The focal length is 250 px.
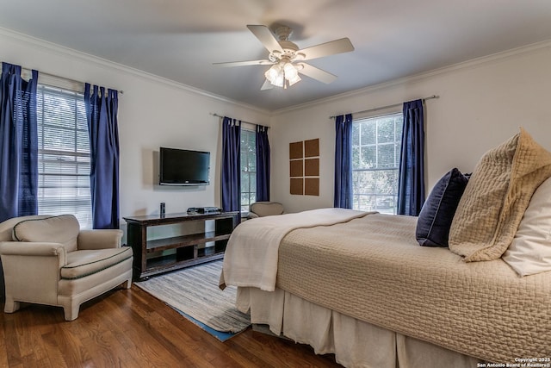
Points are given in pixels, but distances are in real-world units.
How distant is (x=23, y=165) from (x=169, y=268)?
1902 millimetres

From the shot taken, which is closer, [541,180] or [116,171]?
[541,180]

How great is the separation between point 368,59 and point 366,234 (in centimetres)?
238

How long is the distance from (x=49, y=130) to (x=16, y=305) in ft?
5.99

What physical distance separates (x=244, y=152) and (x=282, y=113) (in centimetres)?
117

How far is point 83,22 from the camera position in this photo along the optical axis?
8.04 feet

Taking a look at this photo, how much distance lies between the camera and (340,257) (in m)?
1.52

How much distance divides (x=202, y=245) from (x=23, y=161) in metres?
2.48

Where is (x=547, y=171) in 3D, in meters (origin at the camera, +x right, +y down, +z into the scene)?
(1.30, -0.06, 1.22)

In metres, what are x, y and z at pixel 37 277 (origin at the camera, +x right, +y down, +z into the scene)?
(-2.02, 0.79, 2.15)

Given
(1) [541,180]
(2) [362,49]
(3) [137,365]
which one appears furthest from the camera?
(2) [362,49]

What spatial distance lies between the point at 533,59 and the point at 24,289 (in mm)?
5615

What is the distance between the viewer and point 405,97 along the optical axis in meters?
3.77

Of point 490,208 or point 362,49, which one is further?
point 362,49

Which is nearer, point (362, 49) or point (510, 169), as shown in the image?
point (510, 169)

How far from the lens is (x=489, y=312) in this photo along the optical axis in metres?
1.05

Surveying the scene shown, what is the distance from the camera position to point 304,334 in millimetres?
1737

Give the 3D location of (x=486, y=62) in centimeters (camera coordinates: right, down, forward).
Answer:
(261, -150, 313)

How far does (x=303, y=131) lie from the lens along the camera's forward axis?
4977 mm

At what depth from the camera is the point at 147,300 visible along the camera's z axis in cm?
251

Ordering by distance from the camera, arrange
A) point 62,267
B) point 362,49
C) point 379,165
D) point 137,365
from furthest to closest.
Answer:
point 379,165, point 362,49, point 62,267, point 137,365

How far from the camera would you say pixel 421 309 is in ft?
3.99

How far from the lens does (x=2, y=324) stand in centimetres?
203
